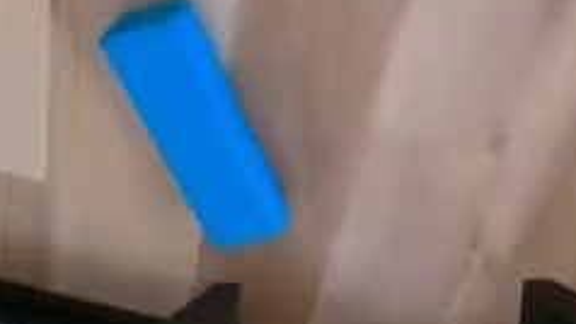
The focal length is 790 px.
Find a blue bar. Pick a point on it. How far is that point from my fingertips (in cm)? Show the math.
Where the fingertips would meet: pixel (394, 314), depth ≈ 10.9 cm
Blue bar: pixel (194, 124), depth ≈ 22.5 cm
Ahead = object depth - fingertip depth = 22.5 - 10.9 = 11.6 cm
Right of the fingertips ≈ -4.6 cm
Down from the fingertips ≈ -3.4 cm
Total distance = √(ahead² + right² + down²) = √(11.6² + (-4.6)² + (-3.4)²) = 12.9 cm
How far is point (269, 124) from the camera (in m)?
0.235
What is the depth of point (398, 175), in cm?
24.0
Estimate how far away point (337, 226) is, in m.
0.254
